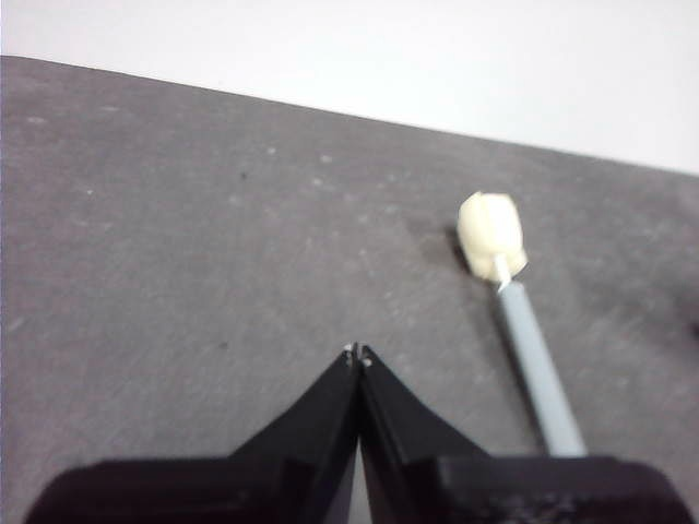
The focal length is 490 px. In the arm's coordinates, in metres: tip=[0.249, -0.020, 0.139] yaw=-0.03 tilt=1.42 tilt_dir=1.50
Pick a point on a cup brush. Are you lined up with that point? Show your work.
Cup brush: pixel (513, 301)
Spot straight below the gripper: below the picture
Error right in the picture ≈ 0.142 m
Error up in the picture ≈ 0.209 m
Picture right, in the arm's axes = (cos(yaw), sin(yaw)) = (cos(-0.03), sin(-0.03)) = (1.000, -0.030)
Picture up, in the arm's axes = (-sin(yaw), cos(yaw)) = (0.030, 1.000)
Move = error right × picture right + error up × picture up = 0.142 × (1.000, -0.030) + 0.209 × (0.030, 1.000) = (0.148, 0.205) m
New position = tip + move = (0.249, -0.020) + (0.148, 0.205) = (0.397, 0.185) m
Length of the move = √(0.148² + 0.205²) = 0.253 m
Lined up (within 0.02 m)? 0.253 ≥ 0.02, so no
